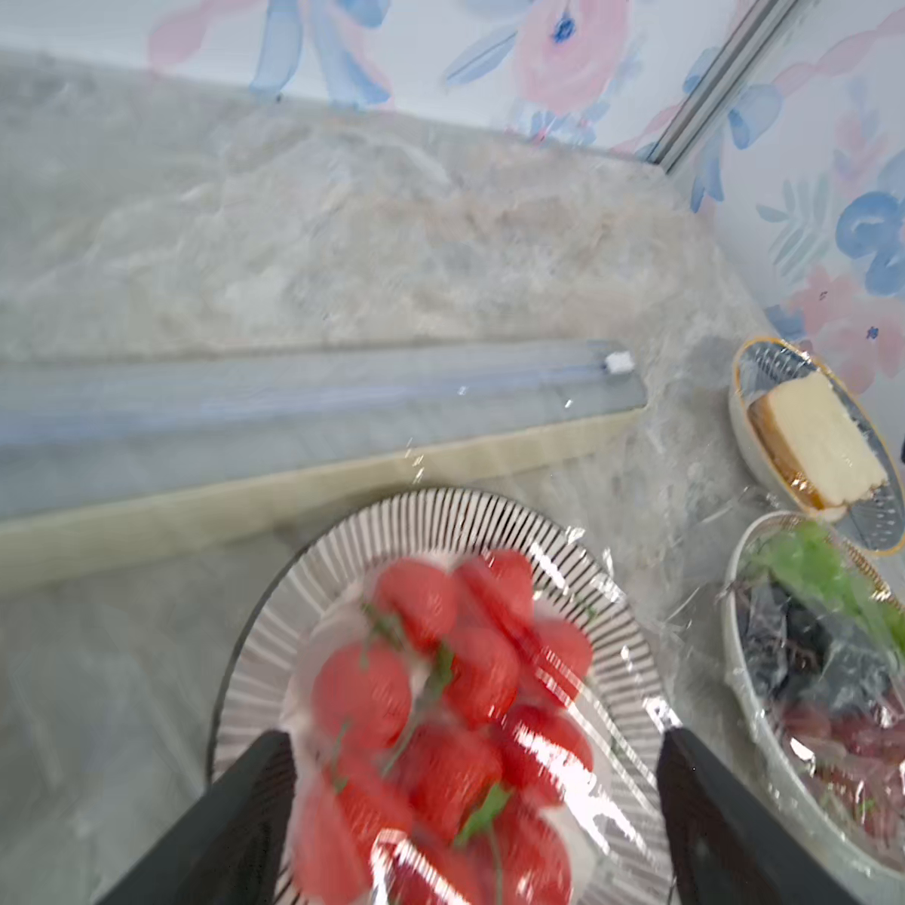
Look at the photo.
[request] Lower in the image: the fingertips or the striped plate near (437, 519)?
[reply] The fingertips are lower in the image.
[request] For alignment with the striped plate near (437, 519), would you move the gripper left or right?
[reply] Confirmed: left.
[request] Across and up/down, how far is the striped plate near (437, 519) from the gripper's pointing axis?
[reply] The gripper should go 2.1 centimetres to the left and 5.3 centimetres down.
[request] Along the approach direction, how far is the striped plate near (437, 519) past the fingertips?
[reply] Estimated 15.3 centimetres.
